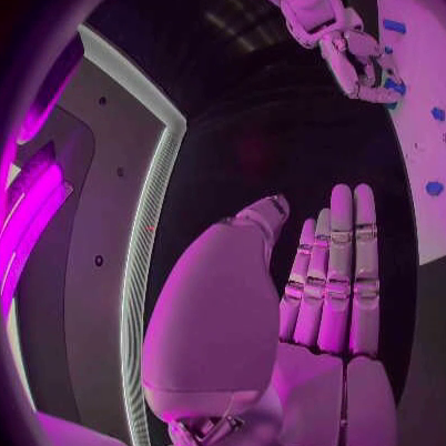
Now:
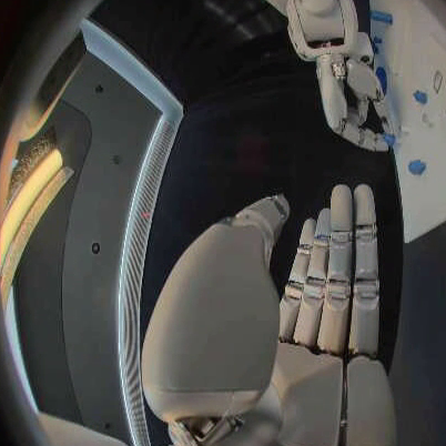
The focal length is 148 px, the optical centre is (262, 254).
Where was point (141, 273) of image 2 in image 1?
[144, 287]
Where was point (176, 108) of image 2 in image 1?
[180, 120]
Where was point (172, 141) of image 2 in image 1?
[175, 154]
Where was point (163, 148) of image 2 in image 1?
[167, 160]
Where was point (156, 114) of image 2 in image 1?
[160, 127]
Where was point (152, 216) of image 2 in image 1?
[156, 230]
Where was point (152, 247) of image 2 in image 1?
[156, 262]
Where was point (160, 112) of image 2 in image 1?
[163, 125]
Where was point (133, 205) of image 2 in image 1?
[136, 219]
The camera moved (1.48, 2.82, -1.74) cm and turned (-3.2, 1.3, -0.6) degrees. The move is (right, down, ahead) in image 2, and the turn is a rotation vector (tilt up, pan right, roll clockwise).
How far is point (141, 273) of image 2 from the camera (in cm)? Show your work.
In image 1: (144, 287)
Lens distortion: too large to triangulate
Depth ~ 112.6 cm
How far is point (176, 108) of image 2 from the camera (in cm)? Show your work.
In image 1: (180, 120)
Lens distortion: too large to triangulate
Depth ~ 126.4 cm
